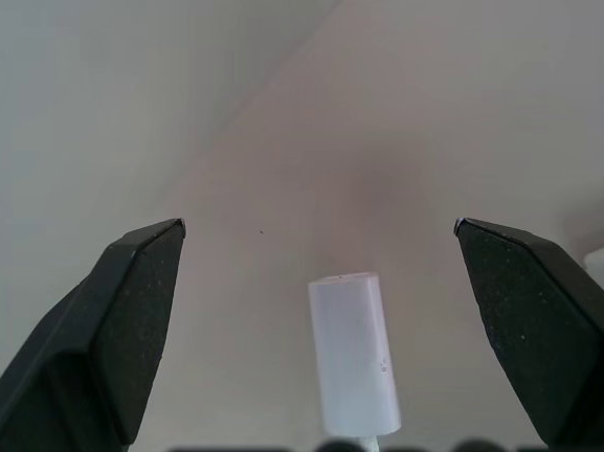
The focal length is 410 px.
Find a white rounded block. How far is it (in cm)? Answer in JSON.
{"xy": [354, 354], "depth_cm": 12.4}
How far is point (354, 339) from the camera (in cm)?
12.5
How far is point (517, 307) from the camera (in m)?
0.077
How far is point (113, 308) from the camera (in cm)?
6.2
